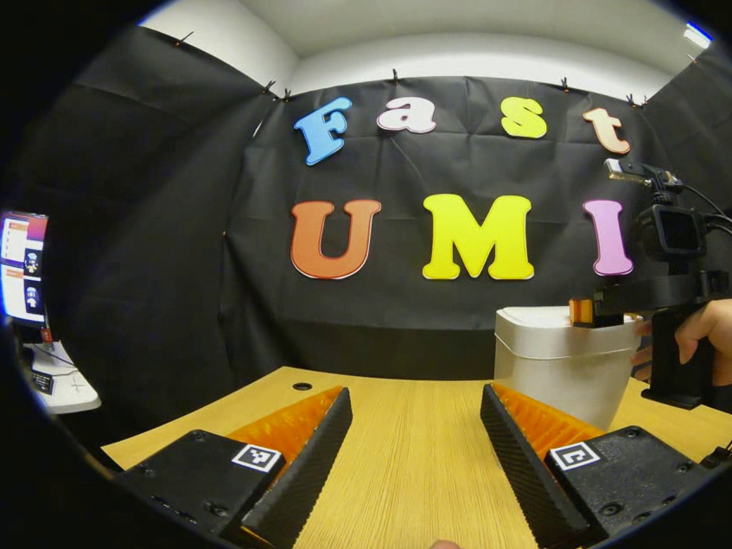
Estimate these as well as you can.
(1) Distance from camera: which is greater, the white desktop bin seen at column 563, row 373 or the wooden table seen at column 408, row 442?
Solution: Of the white desktop bin seen at column 563, row 373 and the wooden table seen at column 408, row 442, the camera is farther from the wooden table.
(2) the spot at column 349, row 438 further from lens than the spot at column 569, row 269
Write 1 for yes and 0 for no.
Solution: 0
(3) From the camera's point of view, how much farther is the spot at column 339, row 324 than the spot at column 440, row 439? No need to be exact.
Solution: The depth offset of the spot at column 339, row 324 relative to the spot at column 440, row 439 is 40 cm.
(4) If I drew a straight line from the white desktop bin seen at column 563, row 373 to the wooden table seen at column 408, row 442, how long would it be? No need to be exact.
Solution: The real-world distance between the white desktop bin seen at column 563, row 373 and the wooden table seen at column 408, row 442 is approximately 29 cm.
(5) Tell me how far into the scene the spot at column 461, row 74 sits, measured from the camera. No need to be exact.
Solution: The distance from the camera to the spot at column 461, row 74 is 84 cm.
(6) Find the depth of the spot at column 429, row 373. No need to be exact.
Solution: The camera's distance to the spot at column 429, row 373 comes out to 71 cm.
